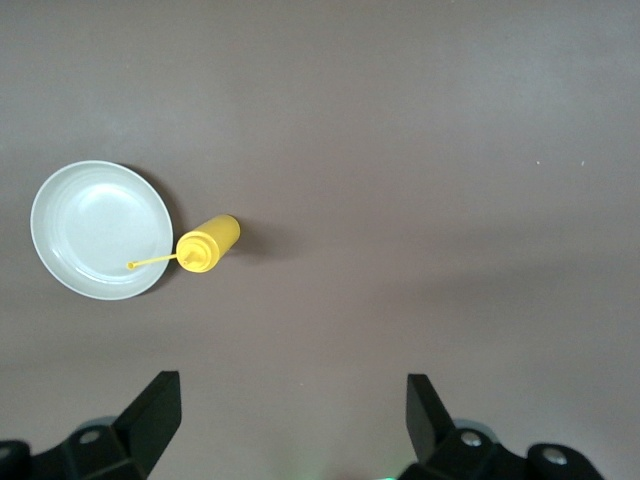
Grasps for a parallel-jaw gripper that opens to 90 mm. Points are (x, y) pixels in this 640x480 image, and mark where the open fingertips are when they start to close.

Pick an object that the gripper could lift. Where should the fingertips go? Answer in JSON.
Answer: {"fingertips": [[185, 224], [222, 270]]}

